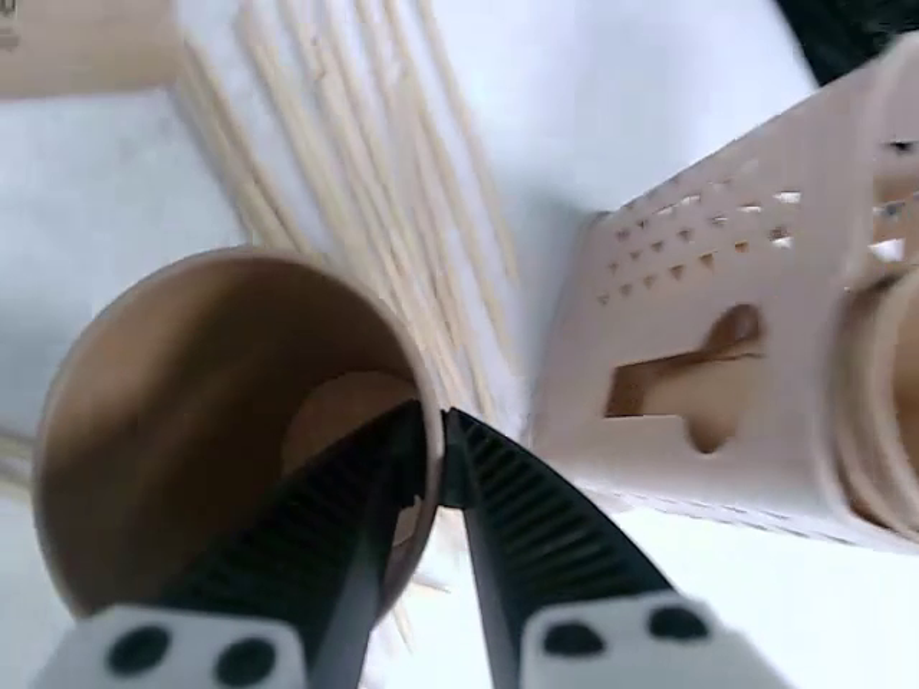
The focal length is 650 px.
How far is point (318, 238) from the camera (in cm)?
27.6
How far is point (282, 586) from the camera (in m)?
0.088
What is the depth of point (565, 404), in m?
0.277
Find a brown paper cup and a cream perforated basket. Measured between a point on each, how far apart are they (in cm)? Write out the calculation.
Brown paper cup: at (244, 358), depth ≈ 17.8 cm
Cream perforated basket: at (733, 369), depth ≈ 19.7 cm
Gap in the image plane ≈ 14.1 cm
Depth gap = 19.7 − 17.8 = 1.9 cm
Distance = √(gap in the image plane² + depth gap²) = √(14.1² + 1.9²) = 14.2 cm
